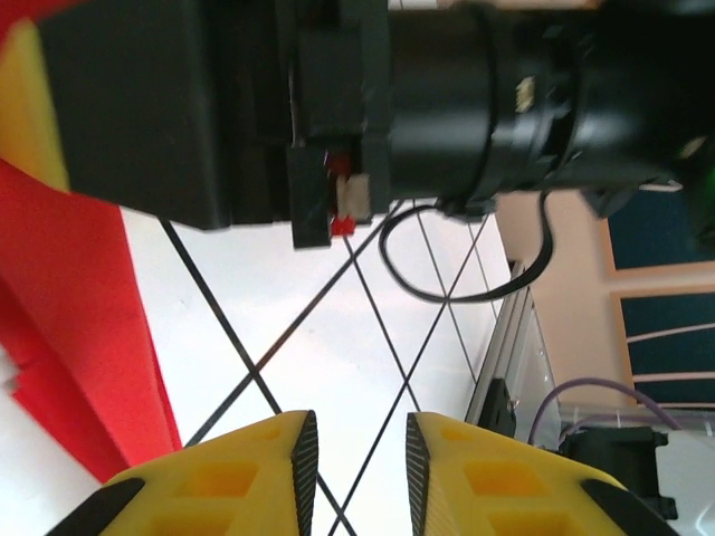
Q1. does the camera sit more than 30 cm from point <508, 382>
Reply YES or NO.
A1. YES.

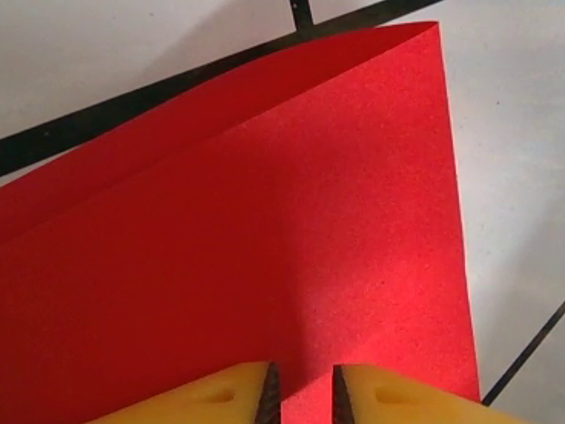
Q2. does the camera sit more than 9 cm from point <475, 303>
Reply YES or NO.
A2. YES.

